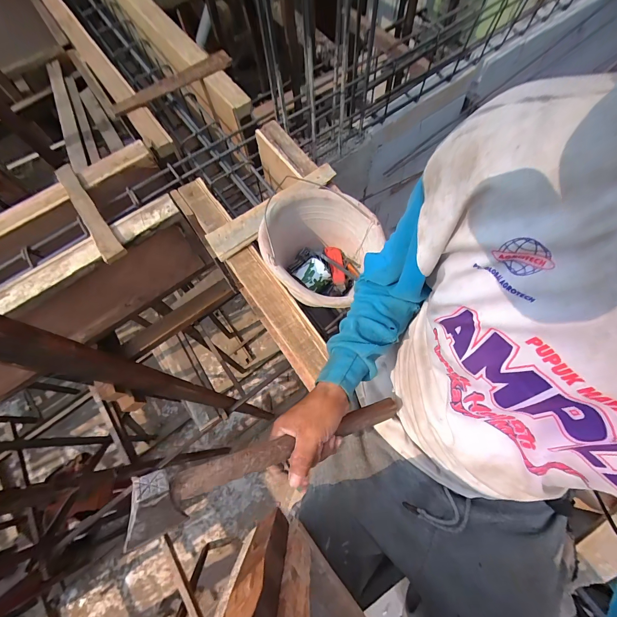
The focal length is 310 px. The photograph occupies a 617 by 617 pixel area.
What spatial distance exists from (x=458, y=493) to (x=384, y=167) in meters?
1.38

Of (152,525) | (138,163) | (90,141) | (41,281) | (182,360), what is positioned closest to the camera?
(152,525)

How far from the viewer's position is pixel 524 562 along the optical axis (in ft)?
1.45

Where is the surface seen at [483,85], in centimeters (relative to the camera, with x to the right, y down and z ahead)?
(86.3, -109.9, 153.4)

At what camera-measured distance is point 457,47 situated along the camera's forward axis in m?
1.31

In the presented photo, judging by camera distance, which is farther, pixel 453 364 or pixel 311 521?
pixel 311 521

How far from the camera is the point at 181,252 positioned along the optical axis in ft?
3.18

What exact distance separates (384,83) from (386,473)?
1351 mm

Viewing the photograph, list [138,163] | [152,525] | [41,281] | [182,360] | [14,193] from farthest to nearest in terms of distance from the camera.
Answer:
[182,360] > [14,193] > [138,163] > [41,281] > [152,525]

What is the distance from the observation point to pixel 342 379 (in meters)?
0.39

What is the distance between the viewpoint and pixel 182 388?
1.31 m

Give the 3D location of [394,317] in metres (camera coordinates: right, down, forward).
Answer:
(0.119, 0.013, 0.433)

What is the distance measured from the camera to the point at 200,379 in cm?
213.5

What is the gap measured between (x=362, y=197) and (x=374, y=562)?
4.641ft

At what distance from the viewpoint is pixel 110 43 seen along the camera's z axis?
1673mm

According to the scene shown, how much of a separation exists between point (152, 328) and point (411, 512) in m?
1.06

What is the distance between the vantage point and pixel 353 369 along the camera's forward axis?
1.300 ft

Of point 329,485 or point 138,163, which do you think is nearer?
point 329,485

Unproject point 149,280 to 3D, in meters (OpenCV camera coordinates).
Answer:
(-0.508, -0.088, 0.992)

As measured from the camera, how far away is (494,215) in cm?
21.7

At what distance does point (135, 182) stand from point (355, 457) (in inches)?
38.56

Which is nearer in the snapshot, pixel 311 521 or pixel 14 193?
pixel 311 521

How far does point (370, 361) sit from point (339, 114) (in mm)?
1081
